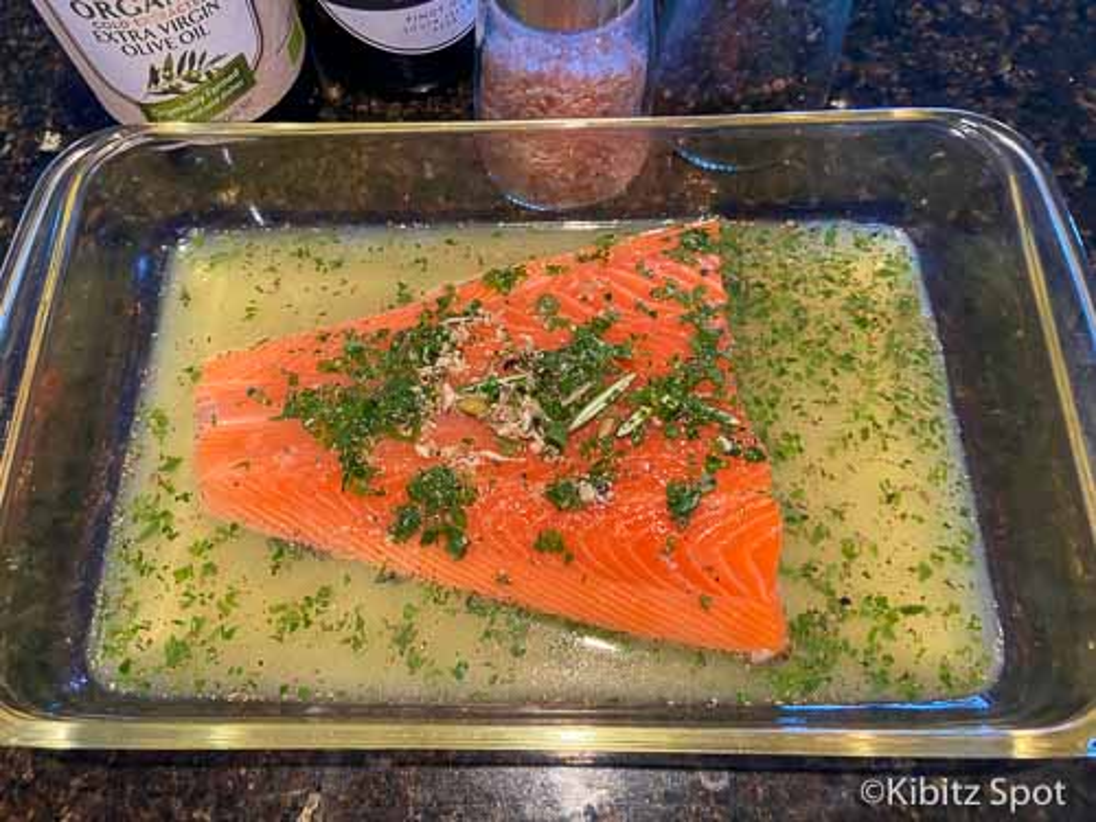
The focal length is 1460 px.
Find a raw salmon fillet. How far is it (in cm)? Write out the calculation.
Position in the image: (511, 489)
Opposite edges: (200, 411), (779, 516)
Size in the image = sqrt((779 - 200)^2 + (516 - 411)^2) = 588 px
Real size ≈ 20.5 cm
Distance = focal length * real size / size in the image = 1460 * 20.5 / 588 = 50.9 cm
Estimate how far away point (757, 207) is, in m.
0.604
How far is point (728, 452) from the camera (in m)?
0.500
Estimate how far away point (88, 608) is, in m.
0.528
